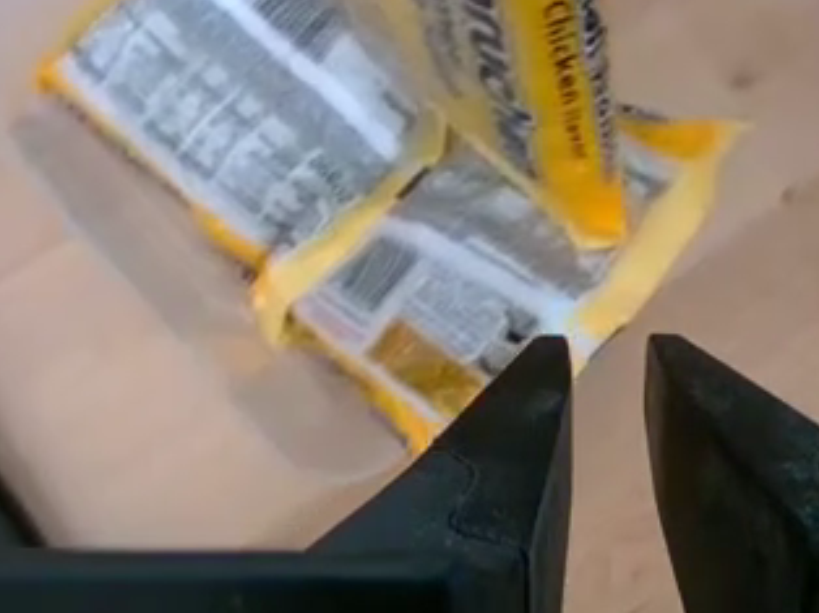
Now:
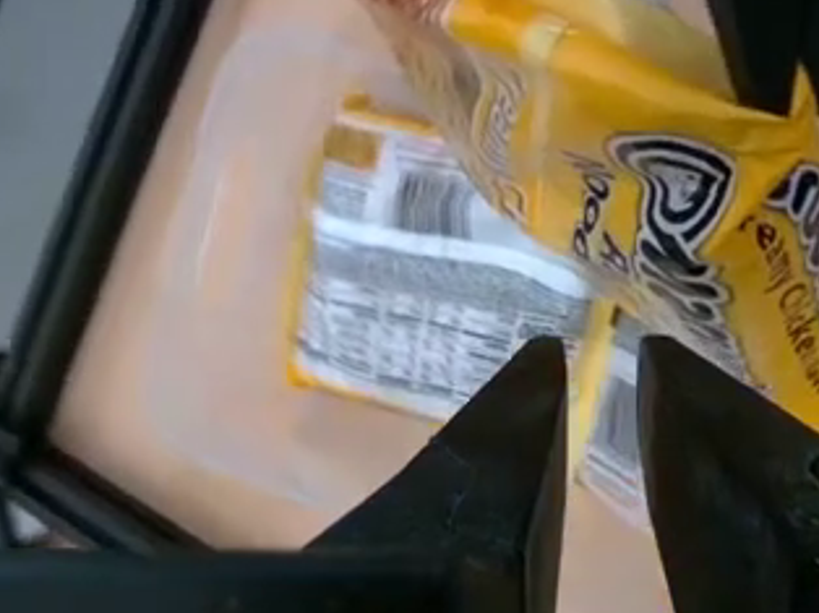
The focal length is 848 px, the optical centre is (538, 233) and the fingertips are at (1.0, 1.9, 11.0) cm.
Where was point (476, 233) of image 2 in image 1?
[326, 63]
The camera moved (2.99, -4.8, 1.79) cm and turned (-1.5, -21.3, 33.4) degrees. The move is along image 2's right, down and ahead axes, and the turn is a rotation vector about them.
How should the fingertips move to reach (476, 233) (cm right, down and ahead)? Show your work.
Match in image 1: (326, 63)
Lens distortion: small
Corrected for the turn = (326, 63) rotated by (1.5, 21.3, -33.4) degrees = (566, 100)
Parallax in y = 100 − 233 = -133 px
Pixels from centre = 100 − 233 = -133 px
Depth = (focal length × move down − pixels from centre × move ahead) ÷ parallax = (848 × (-4.8) − (-133) × 1.79) ÷ (-133) = (-4070.4 − (-238.07)) ÷ (-133) = -3832.33 ÷ (-133) = 28.8 cm
Right of the camera = (x − centre x) × depth ÷ focal length = (476 − 538) × 28.8 ÷ 848 = -2.1 cm
Down from the camera = (y − centre y) × depth ÷ focal length = (233 − 233) × 28.8 ÷ 848 = 0.0 cm
Offset = (right, down, depth) − fingertips = (-2.1, 0.0, 28.8) − (1.0, 1.9, 11.0) = (-3.1, -1.9, 17.8) cm
Between the fingers? no
